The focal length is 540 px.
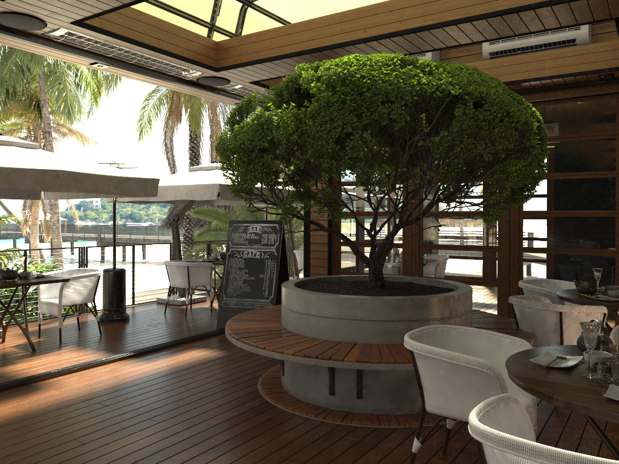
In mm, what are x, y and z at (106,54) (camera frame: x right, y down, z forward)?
(-1945, -1599, 5126)

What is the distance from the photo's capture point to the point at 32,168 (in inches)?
193

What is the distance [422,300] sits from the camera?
12.7 ft

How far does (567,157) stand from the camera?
20.9ft

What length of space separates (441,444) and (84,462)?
2.15 m

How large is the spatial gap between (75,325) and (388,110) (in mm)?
5600

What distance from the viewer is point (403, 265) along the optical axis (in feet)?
24.7

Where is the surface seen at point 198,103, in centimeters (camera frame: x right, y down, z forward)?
(-271, -290, 1310)

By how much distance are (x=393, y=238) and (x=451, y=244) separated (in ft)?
10.2

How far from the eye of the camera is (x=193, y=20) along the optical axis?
18.0ft

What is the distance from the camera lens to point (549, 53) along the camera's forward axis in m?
5.92

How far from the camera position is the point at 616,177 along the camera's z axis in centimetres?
609

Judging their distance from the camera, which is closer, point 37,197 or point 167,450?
point 167,450

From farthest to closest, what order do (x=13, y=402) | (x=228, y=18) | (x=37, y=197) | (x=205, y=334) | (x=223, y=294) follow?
(x=37, y=197) > (x=223, y=294) > (x=205, y=334) > (x=228, y=18) > (x=13, y=402)

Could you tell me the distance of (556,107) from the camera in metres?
6.44

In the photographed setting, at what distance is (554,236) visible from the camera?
6459 millimetres

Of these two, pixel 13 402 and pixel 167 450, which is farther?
pixel 13 402

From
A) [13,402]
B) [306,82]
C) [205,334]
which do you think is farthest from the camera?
[205,334]

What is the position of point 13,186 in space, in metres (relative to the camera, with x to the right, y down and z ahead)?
(-2.62, -0.31, 4.75)

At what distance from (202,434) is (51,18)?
333 centimetres

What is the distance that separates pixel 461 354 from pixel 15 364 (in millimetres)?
4458

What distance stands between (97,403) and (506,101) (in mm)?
3674

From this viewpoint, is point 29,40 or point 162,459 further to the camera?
point 29,40
